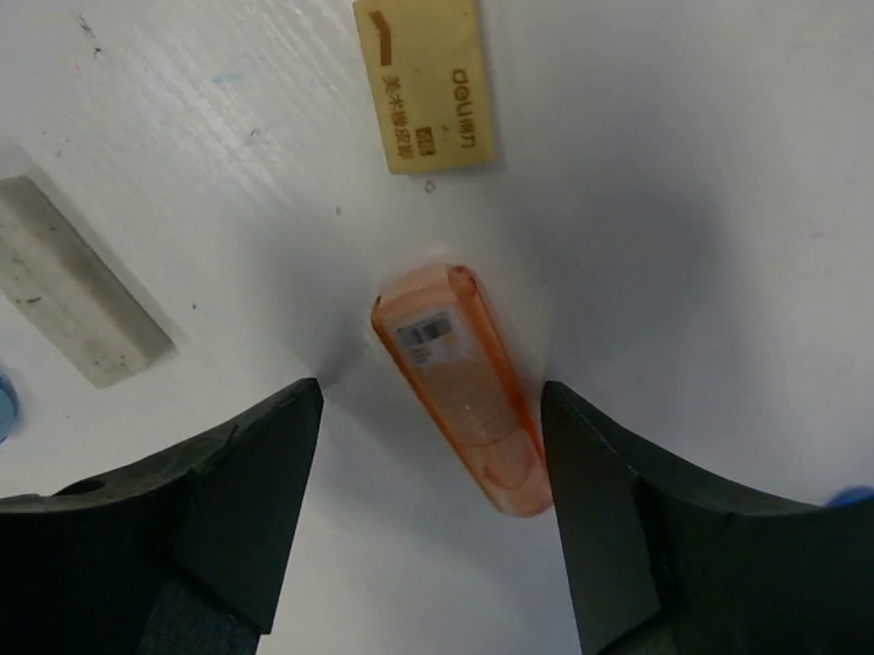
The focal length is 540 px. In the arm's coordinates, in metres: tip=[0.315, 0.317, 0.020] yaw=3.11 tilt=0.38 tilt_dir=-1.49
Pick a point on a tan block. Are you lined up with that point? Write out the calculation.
Tan block: at (421, 89)
Spot straight below the gripper: (428, 392)
Error right in the image ≈ 0.001 m
Error up in the image ≈ 0.079 m
Image right, in the arm's axes = (cos(yaw), sin(yaw)) = (cos(3.11), sin(3.11)) = (-1.000, 0.032)
Image up, in the arm's axes = (-sin(yaw), cos(yaw)) = (-0.032, -1.000)
Move = error right * image right + error up * image up = 0.001 * (-1.000, 0.032) + 0.079 * (-0.032, -1.000) = (-0.004, -0.079) m
Goal = tip + move = (0.315, 0.317) + (-0.004, -0.079) = (0.311, 0.238) m
Length of the move = sqrt((-0.004)^2 + (-0.079)^2) = 0.079 m
Lined up (within 0.02 m)? 0.079 >= 0.02, so no
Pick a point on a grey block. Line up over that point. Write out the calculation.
Grey block: at (75, 314)
Spot straight below the gripper: (428, 392)
Error right in the image ≈ -0.088 m
Error up in the image ≈ 0.026 m
Image right, in the arm's axes = (cos(yaw), sin(yaw)) = (cos(3.11), sin(3.11)) = (-1.000, 0.032)
Image up, in the arm's axes = (-sin(yaw), cos(yaw)) = (-0.032, -1.000)
Move = error right * image right + error up * image up = -0.088 * (-1.000, 0.032) + 0.026 * (-0.032, -1.000) = (0.087, -0.029) m
Goal = tip + move = (0.315, 0.317) + (0.087, -0.029) = (0.402, 0.288) m
Length of the move = sqrt(0.087^2 + (-0.029)^2) = 0.092 m
Already lined up (within 0.02 m)? 0.092 >= 0.02, so no
